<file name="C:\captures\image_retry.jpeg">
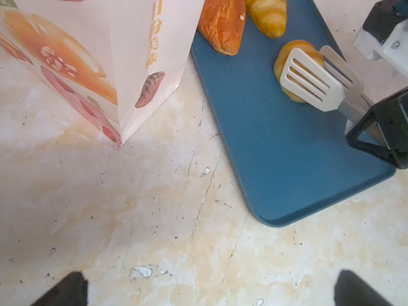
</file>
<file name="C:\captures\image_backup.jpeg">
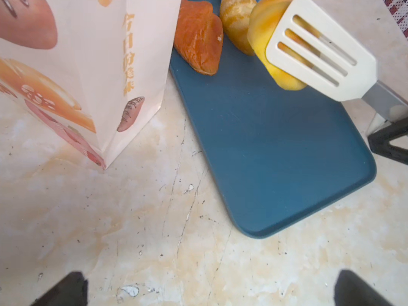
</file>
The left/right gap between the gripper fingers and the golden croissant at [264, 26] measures 46 mm to the right.
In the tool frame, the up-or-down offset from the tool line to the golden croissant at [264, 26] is 71 mm up.
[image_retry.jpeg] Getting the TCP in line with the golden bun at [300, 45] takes 128 mm to the right and 38 mm up.
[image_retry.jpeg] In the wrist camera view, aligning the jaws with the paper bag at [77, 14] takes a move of 65 mm to the left and 83 mm up.
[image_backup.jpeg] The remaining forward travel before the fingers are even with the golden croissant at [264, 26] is 164 mm.
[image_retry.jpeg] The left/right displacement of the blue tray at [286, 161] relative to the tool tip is 104 mm to the right.
